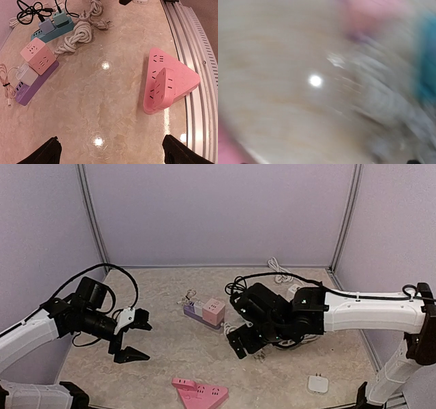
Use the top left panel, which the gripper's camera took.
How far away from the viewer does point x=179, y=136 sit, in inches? Estimated at 8.6 inches.
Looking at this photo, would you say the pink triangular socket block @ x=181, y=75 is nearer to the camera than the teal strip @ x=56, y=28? Yes
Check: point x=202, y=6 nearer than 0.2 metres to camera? No
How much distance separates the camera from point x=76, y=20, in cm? 39.2 centimetres or so.
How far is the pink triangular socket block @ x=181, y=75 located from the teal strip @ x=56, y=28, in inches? roughly 14.8 inches
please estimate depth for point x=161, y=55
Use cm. Somewhere near 26.5 centimetres.
